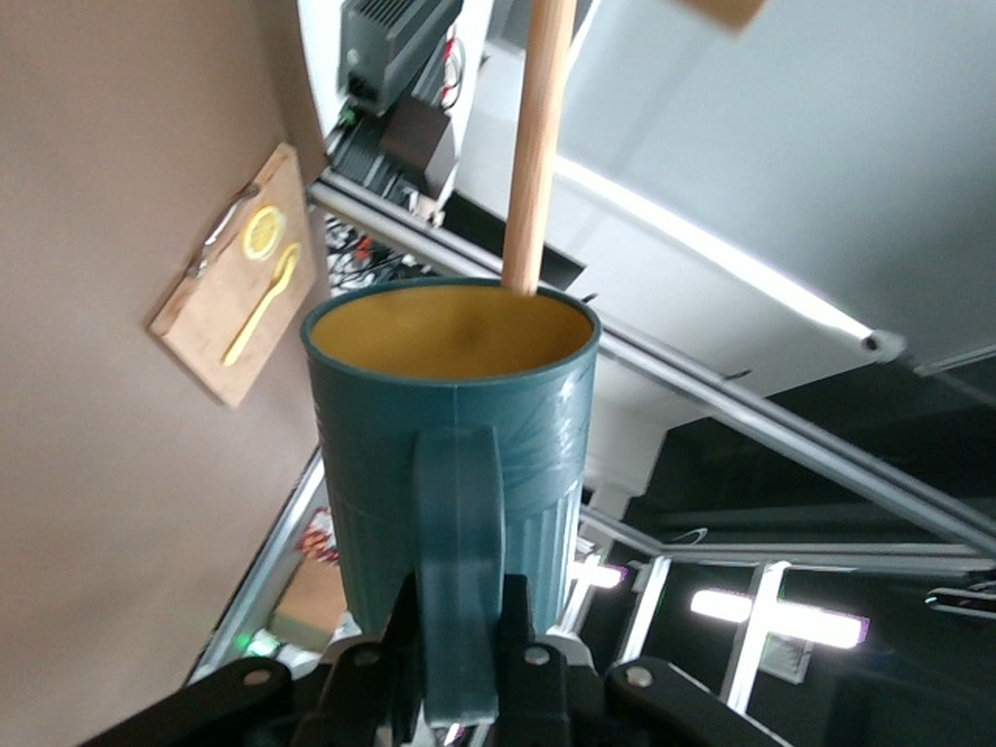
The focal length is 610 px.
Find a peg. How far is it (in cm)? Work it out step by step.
Pixel: (539, 148)
Endpoints: (515, 144), (557, 148)
Apparent size = sqrt((557 - 515)**2 + (148 - 144)**2) = 42 px
Actual size ~ 1.2 cm
Depth = focal length * actual size / apparent size = 610 * 1.2 / 42 = 17.4 cm
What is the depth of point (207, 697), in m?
0.102
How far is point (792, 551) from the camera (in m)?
1.435
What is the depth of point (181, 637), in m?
1.341
